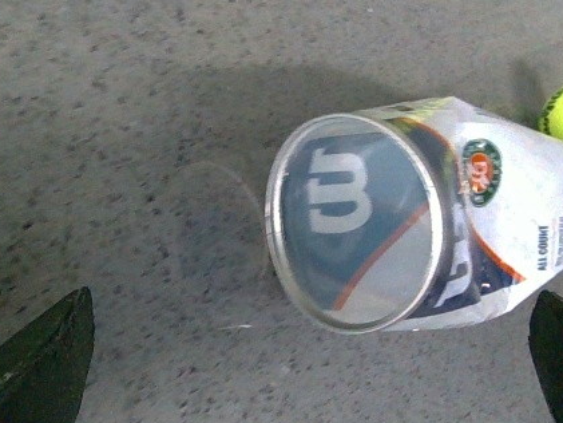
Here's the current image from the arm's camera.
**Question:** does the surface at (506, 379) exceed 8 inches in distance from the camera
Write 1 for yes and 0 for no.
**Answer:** 1

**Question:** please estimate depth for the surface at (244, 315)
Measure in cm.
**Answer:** It's about 19.8 centimeters away.

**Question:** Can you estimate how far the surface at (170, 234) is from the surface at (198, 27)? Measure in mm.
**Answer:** They're about 83 millimeters apart.

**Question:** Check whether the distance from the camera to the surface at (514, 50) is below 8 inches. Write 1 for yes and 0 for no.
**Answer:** 0

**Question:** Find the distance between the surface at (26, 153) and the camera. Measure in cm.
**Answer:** It's 15.1 centimeters away.

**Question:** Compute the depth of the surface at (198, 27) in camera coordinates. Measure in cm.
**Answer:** 20.5 centimeters from the camera.

